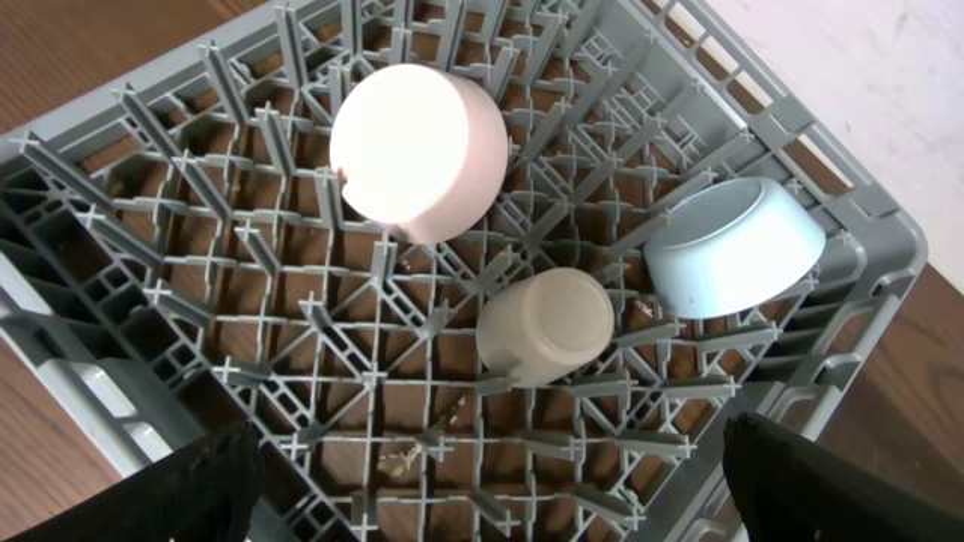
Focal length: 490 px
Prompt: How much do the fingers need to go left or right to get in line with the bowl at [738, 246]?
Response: Right 15.5 cm.

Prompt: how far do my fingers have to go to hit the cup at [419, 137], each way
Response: Left 3.9 cm, then up 1.6 cm, then forward 22.4 cm.

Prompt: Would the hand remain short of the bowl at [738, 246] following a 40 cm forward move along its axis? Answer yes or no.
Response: No.

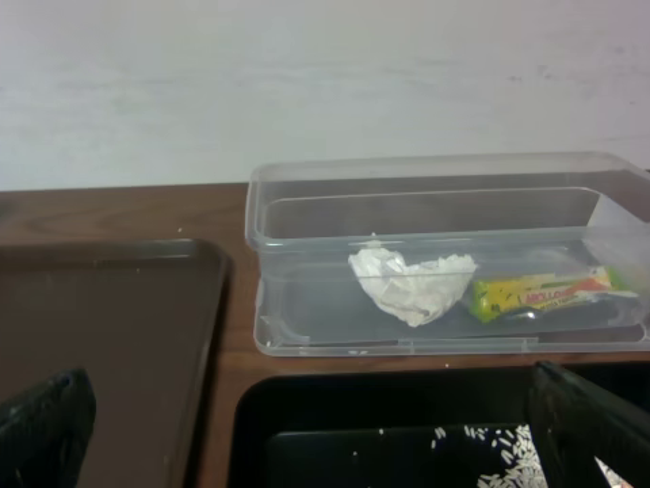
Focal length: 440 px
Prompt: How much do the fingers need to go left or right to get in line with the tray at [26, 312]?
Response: Left 24.4 cm.

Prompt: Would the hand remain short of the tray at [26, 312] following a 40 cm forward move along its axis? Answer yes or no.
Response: No.

